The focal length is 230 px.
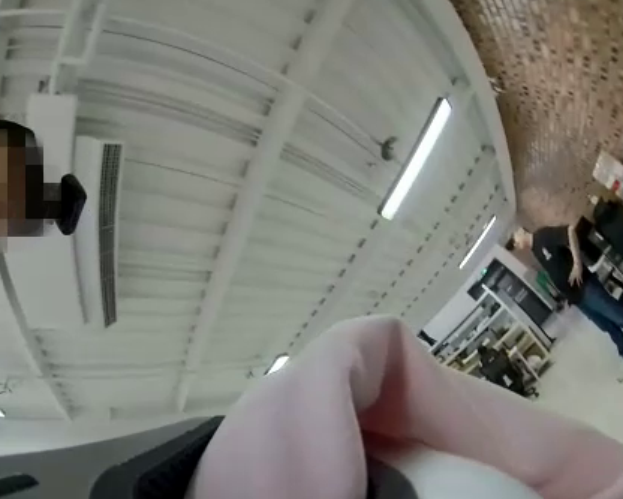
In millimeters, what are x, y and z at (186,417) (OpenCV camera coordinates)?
(-2098, 2900, 2816)

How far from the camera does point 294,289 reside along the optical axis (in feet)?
9.276

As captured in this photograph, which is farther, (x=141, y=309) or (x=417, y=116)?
(x=417, y=116)

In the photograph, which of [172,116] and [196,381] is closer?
[172,116]

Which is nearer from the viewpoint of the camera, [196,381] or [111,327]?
[111,327]

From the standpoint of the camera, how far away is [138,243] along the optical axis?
1.457m

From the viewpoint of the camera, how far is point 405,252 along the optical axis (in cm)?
381.5

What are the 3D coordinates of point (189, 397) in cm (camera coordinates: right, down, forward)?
(-208.1, 258.0, 300.2)

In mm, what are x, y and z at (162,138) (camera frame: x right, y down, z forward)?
(-912, -775, 1245)

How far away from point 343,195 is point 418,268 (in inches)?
112.00

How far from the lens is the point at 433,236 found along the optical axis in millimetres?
4013

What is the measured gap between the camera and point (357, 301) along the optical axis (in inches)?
154.45

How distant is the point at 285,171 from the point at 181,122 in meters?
0.880

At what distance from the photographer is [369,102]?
195.9cm

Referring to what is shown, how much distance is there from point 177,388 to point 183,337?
4.586ft

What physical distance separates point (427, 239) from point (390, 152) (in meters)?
2.626

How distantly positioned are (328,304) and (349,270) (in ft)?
2.001

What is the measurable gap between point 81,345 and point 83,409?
1.851 m

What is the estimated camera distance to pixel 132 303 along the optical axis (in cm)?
164.6

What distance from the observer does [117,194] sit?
3.370 ft

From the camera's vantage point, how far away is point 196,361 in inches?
89.66
